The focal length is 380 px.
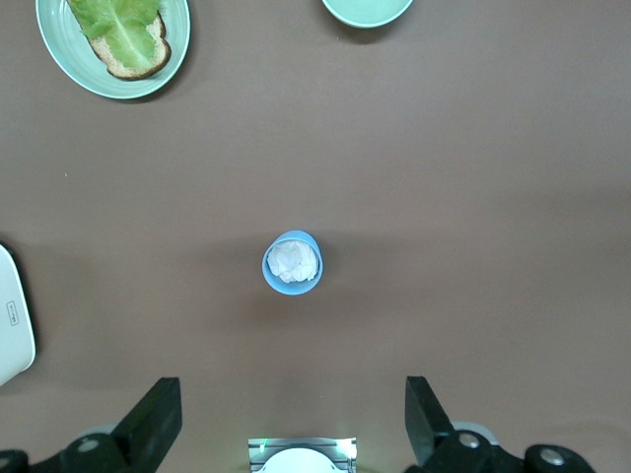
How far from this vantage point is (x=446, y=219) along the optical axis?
23.26 inches

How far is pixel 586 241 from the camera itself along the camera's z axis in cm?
59.9

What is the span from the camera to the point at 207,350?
643 millimetres

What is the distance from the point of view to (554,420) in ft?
2.223

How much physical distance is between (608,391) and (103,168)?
36.11 inches

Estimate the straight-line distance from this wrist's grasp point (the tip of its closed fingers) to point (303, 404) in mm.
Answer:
552

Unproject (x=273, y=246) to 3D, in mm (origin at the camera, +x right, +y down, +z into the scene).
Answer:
(-59, 8, 507)

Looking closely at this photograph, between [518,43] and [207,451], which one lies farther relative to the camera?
[207,451]

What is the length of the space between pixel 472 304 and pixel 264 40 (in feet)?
1.688

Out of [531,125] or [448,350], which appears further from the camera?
[448,350]

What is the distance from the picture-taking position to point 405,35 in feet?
1.737

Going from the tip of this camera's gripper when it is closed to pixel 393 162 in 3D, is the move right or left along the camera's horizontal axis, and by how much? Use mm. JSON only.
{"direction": "right", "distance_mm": 123}

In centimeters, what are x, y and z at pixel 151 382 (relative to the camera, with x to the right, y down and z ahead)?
(-29.0, 24.6, 65.8)

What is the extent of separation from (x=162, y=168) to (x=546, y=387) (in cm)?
73.7

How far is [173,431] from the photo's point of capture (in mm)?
143

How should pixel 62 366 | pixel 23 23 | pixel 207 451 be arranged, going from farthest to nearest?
pixel 207 451
pixel 62 366
pixel 23 23

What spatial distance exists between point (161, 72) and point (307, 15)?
8.58 inches

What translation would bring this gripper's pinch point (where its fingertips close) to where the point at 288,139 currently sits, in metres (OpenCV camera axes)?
(-0.034, -0.212, 0.398)

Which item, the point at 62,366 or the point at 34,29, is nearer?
the point at 34,29

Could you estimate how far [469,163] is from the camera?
571 millimetres

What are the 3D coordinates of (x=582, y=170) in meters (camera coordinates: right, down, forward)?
(0.399, -0.106, 0.574)

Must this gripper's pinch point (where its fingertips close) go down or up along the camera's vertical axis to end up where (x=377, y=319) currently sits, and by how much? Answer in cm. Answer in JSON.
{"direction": "down", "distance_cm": 6.8}

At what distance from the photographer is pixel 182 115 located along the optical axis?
0.554 metres

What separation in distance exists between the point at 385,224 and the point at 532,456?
1.658 ft

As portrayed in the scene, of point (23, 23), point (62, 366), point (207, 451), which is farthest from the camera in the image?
point (207, 451)

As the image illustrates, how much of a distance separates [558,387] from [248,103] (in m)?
0.700

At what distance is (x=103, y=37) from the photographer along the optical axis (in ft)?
1.656
